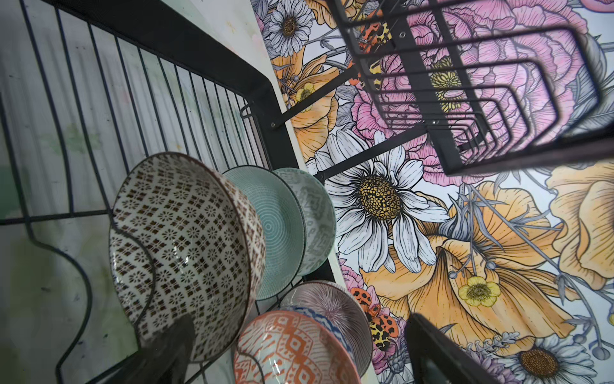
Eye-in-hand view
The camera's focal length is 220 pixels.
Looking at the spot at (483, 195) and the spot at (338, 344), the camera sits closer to the spot at (338, 344).
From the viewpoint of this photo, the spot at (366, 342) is 9.4 inches away.
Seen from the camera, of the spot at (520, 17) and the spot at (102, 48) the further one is the spot at (520, 17).
